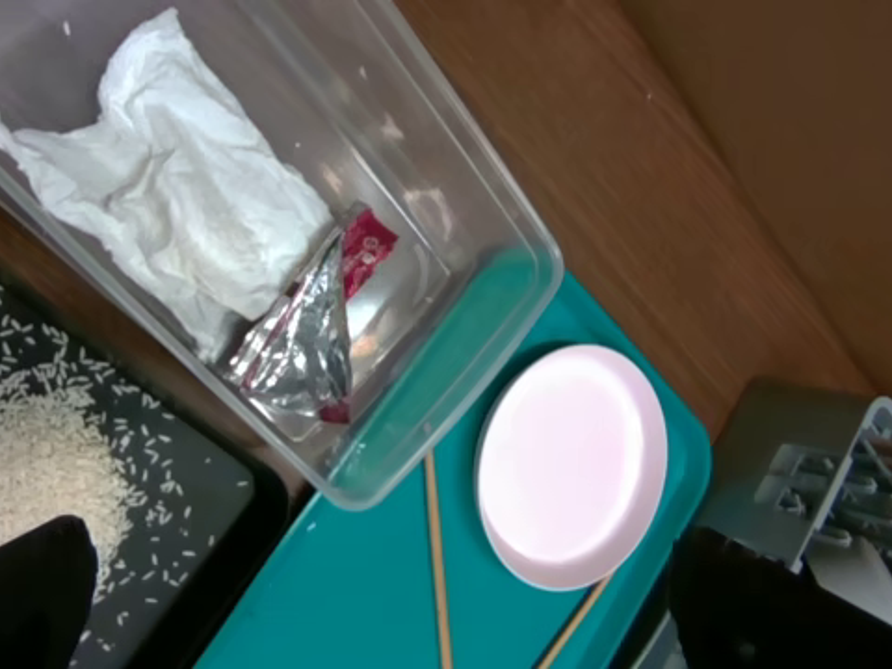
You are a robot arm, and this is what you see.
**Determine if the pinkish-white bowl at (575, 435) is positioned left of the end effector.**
nope

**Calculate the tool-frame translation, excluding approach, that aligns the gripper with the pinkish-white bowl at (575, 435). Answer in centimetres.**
right by 15.0 cm and down by 20.7 cm

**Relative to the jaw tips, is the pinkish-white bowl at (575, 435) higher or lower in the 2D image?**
higher

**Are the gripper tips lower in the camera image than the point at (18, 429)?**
yep

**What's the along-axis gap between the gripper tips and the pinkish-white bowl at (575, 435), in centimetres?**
approx. 32.2 cm

